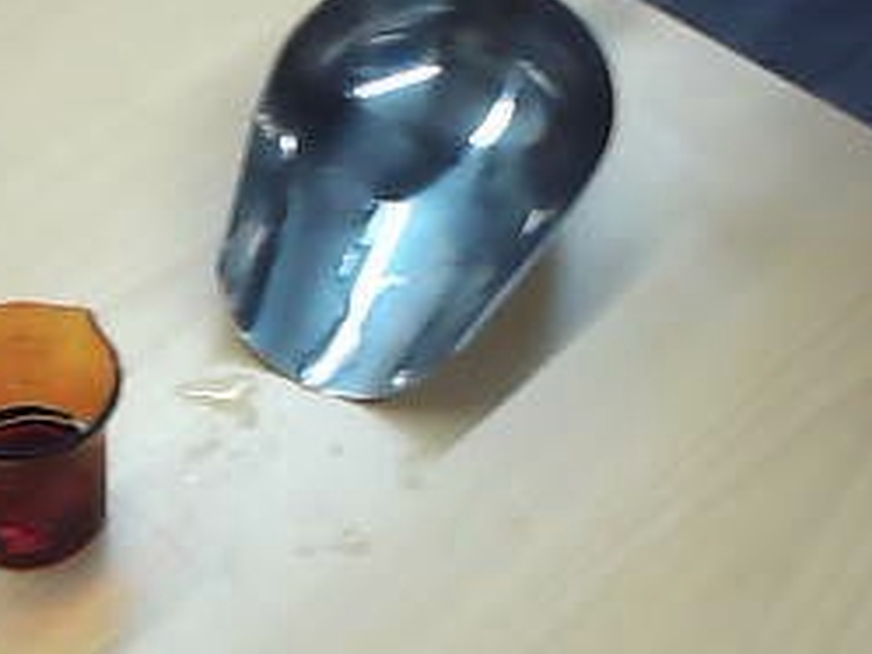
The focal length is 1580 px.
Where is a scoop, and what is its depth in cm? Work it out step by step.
Position in the image: (428, 131)
Opposite edges: (327, 1), (589, 176)
Size in pixels = √((589 - 327)² + (176 - 1)²) = 315 px
Real size ≈ 11.4 cm
Distance = focal length · real size / size in pixels = 1580 · 11.4 / 315 = 57.2 cm
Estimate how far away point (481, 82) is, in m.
0.568
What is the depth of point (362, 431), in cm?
52.2
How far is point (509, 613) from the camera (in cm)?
48.3
